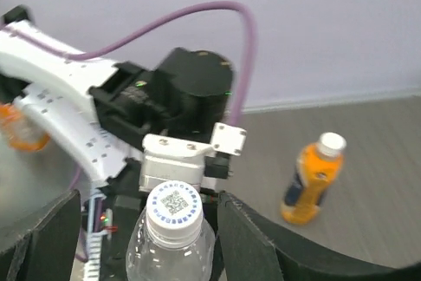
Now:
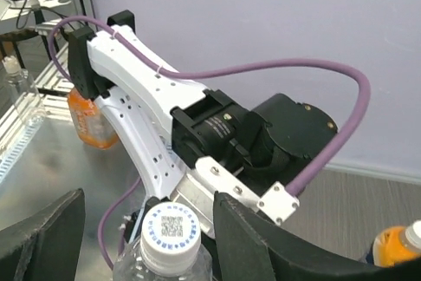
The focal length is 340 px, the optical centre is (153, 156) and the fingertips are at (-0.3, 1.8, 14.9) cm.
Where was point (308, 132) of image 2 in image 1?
[209, 74]
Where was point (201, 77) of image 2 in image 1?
[106, 52]
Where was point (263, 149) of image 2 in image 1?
[175, 99]
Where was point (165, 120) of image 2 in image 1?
[85, 102]
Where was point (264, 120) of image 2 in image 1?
[167, 73]
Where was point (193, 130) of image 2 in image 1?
[113, 103]
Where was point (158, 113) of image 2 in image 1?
[77, 97]
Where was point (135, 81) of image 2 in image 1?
[47, 73]
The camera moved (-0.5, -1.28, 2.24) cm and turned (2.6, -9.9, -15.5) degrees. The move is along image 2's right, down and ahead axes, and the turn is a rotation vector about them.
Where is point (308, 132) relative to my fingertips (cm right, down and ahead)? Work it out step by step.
Same point in image 1: (209, 74)
Lens distortion: small
Without the rotation = (209, 74) rotated by (-2.6, 9.9, 15.5) degrees = (289, 113)
Shift in x = 289 - 308 = -19 px
Pixels from centre = 289 - 153 = 136 px
Depth = (focal length × move right - pixels from centre × move ahead) / shift = (340 × (-0.5) - 136 × 2.24) / (-19) = (-170 - 304.64) / (-19) = -474.64 / (-19) = 25.0 cm
Right of the camera = (x - centre x) × depth / focal length = (308 - 153) × 25.0 / 340 = 11.4 cm
Down from the camera = (y - centre y) × depth / focal length = (132 - 156) × 25.0 / 340 = -1.8 cm
Offset = (right, down, depth) - fingertips = (11.4, -1.8, 25.0) - (-0.3, 1.8, 14.9) = (11.7, -3.6, 10.1) cm
Between the fingers? no
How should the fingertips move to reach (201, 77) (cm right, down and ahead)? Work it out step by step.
Same point in image 1: (106, 52)
Lens distortion: small
Without the rotation = (106, 52) rotated by (-2.6, 9.9, 15.5) degrees = (192, 68)
Shift in x = 192 - 201 = -9 px, too small to triangulate
Depth ≈ 36.4 cm
Right of the camera = (x - centre x) × depth / focal length = (201 - 153) × 36.4 / 340 = 5.1 cm
Down from the camera = (y - centre y) × depth / focal length = (77 - 156) × 36.4 / 340 = -8.5 cm
Offset = (right, down, depth) - fingertips = (5.1, -8.5, 36.4) - (-0.3, 1.8, 14.9) = (5.4, -10.3, 21.5) cm
Between the fingers? no
